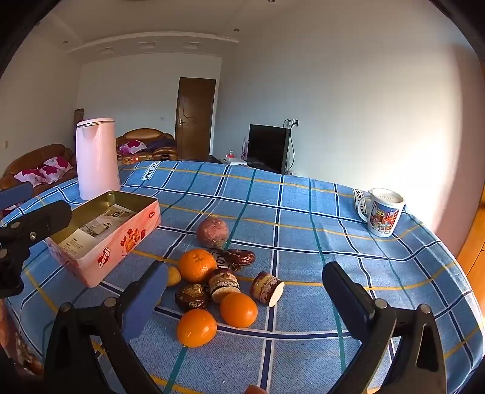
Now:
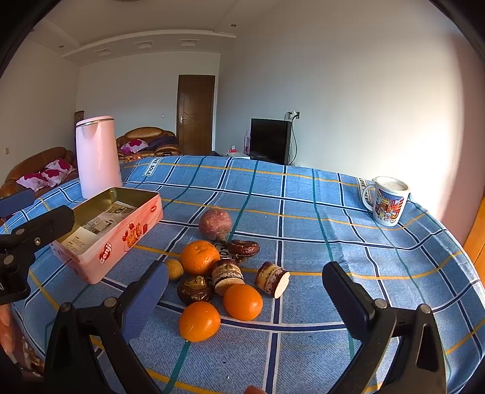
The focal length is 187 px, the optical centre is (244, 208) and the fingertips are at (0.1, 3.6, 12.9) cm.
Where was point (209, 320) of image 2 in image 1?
[206, 327]
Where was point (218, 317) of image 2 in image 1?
[215, 324]
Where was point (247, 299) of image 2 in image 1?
[243, 307]
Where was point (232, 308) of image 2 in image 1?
[228, 315]
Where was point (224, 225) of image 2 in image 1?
[221, 234]
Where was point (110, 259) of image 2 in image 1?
[108, 264]
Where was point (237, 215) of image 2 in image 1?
[234, 223]
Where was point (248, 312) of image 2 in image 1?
[243, 320]
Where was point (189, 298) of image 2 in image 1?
[186, 305]
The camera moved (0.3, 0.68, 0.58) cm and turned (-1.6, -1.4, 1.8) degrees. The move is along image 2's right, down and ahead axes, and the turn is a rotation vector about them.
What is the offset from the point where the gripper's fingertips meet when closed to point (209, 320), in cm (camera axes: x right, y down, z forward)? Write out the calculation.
Match in image 1: (206, 327)
Lens distortion: too large to triangulate
Depth by eye ≈ 13.4 cm
Right of the camera ≈ -3.0 cm
Down from the camera ≈ 9.4 cm
Offset = (right, down, depth) - fingertips = (-3.0, 9.4, 13.4) - (0.1, 3.6, 12.9) = (-3.1, 5.8, 0.5) cm
Would closing now pinch that exact spot? no
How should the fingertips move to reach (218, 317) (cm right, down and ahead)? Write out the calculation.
Match in image 1: (215, 324)
Lens distortion: too large to triangulate
Depth by eye ≈ 14.1 cm
Right of the camera ≈ -2.3 cm
Down from the camera ≈ 9.4 cm
Offset = (right, down, depth) - fingertips = (-2.3, 9.4, 14.1) - (0.1, 3.6, 12.9) = (-2.4, 5.8, 1.2) cm
Would closing now pinch that exact spot? no
